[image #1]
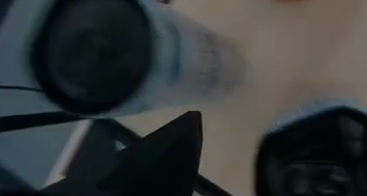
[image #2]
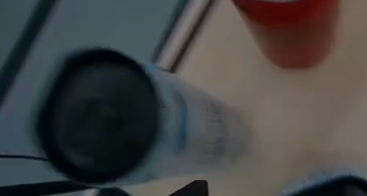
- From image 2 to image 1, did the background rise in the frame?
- Yes
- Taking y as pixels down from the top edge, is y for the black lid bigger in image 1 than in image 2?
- No
